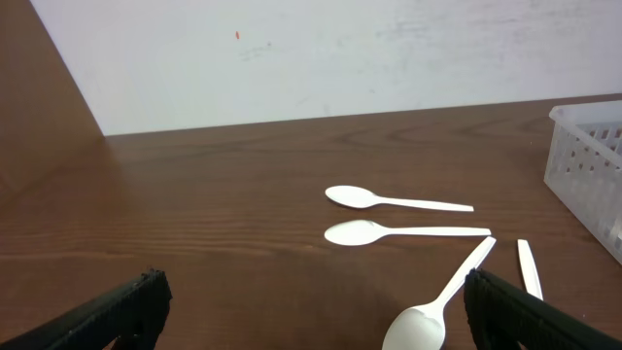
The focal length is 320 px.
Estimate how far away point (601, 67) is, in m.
0.513
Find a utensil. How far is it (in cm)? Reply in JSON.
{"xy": [415, 333], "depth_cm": 24.0}
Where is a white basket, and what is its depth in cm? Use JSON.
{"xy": [584, 173], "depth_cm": 29.7}
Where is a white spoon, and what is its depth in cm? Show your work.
Position in the image: (357, 232)
Edge pixels: (325, 232), (490, 232)
Size in pixels = 490 − 325 = 165 px
Actual size ≈ 17.0 cm
Depth = focal length × actual size ÷ size in pixels = 320 × 17.0 ÷ 165 = 33.0 cm
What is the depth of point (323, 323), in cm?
26.1
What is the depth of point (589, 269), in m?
0.272
